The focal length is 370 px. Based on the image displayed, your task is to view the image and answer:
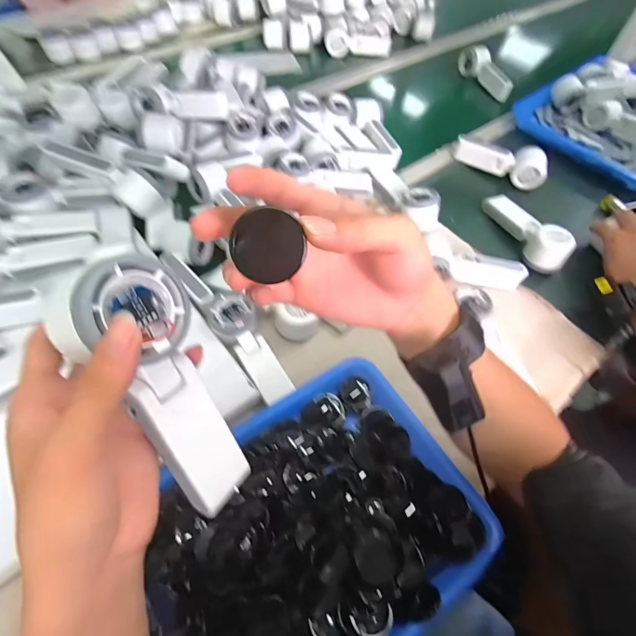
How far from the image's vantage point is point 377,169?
0.668 m

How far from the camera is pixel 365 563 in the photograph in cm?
34.1

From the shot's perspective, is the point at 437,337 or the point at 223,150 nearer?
the point at 437,337

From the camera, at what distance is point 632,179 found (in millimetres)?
710

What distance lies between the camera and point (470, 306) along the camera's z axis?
0.491 metres

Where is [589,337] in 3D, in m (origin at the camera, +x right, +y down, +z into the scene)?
(0.395, 0.029, 0.539)

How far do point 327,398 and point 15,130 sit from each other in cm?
64.3

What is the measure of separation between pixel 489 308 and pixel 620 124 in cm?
60.3

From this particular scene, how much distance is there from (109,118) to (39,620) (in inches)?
28.49

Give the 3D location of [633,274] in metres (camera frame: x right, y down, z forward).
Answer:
(0.460, -0.064, 0.540)

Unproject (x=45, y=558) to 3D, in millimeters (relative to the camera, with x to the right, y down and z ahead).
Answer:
(-121, 107, 165)

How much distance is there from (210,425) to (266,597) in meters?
0.197

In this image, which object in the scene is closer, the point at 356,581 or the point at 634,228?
the point at 356,581

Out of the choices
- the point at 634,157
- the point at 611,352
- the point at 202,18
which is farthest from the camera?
the point at 202,18

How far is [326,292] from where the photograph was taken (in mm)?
242

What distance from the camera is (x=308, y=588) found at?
32.4cm

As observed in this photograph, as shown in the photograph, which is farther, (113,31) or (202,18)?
(202,18)

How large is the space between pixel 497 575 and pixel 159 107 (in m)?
0.914

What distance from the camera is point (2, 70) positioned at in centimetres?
75.2

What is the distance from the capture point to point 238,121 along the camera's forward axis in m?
0.632

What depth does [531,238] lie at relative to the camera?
58.8 cm

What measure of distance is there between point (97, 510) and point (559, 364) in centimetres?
55.6

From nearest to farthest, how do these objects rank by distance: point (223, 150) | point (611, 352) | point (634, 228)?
point (634, 228) → point (223, 150) → point (611, 352)
